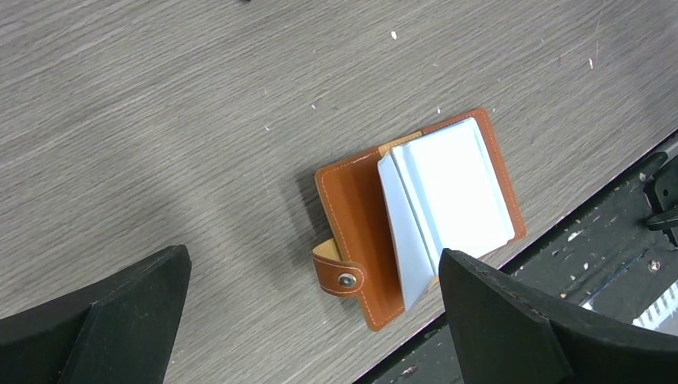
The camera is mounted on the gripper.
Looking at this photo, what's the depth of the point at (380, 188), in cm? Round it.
Somewhere near 27 centimeters.
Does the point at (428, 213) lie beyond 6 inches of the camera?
yes
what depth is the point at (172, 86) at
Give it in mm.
I'd estimate 252 millimeters.
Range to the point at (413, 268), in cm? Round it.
The point at (413, 268) sits about 28 centimeters away.
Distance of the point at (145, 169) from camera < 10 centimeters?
no
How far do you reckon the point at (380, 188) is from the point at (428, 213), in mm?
About 49 millimeters, straight-line.
